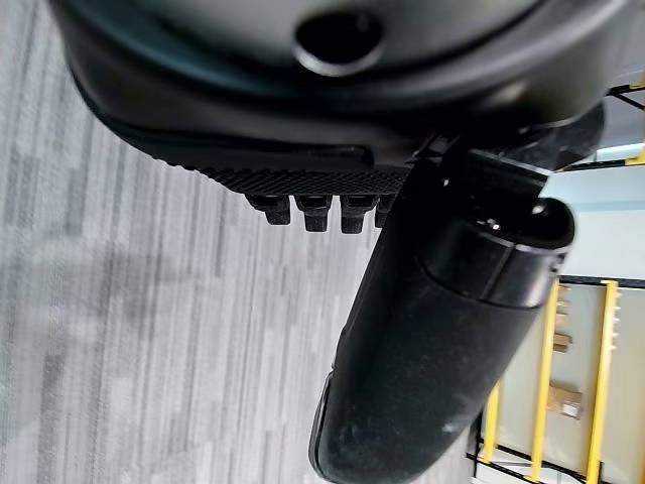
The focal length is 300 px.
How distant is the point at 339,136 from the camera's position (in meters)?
0.066

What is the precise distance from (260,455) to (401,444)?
95.9 cm

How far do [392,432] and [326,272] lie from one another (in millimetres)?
969

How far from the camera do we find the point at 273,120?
63mm

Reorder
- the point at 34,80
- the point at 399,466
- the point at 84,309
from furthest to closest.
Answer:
the point at 84,309 > the point at 34,80 > the point at 399,466

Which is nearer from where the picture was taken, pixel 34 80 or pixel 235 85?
pixel 235 85

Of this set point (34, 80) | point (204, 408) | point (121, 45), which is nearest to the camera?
point (121, 45)

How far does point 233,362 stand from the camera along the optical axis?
0.759m

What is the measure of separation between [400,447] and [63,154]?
2.022 feet

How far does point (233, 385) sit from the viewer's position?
765mm

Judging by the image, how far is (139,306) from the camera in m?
0.572

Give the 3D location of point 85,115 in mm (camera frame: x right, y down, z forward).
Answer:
(-398, -223, 479)

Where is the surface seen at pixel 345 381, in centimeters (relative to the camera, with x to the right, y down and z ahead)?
(0.2, 3.0, 7.4)

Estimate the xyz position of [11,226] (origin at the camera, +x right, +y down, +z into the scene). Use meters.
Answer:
(-0.458, -0.044, 0.424)

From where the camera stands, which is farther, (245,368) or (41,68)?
(245,368)

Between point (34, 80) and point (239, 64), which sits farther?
point (34, 80)

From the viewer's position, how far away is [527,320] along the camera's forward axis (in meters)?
0.062

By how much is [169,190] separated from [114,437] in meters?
0.463

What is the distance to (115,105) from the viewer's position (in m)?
0.064

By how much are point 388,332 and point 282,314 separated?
0.851 metres

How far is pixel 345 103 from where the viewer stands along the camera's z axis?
0.060 meters

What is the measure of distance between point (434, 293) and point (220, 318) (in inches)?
28.80

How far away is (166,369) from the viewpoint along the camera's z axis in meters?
0.625
